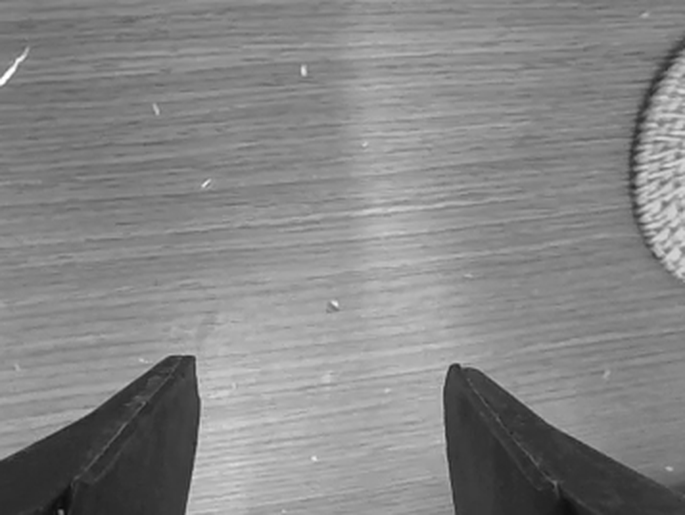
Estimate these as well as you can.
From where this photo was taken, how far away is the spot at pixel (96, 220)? ~21.3 cm.
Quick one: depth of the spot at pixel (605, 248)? ~25.2 cm.
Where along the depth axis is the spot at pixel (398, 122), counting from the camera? ~22.7 cm.
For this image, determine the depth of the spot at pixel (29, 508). ~7.3 cm.
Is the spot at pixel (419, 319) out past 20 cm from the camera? Yes.
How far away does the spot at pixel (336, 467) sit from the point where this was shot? ~24.9 cm.
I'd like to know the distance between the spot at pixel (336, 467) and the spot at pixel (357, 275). ~6.6 cm.
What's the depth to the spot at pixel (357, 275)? ~23.5 cm.
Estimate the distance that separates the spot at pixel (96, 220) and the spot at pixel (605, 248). ~16.2 cm.
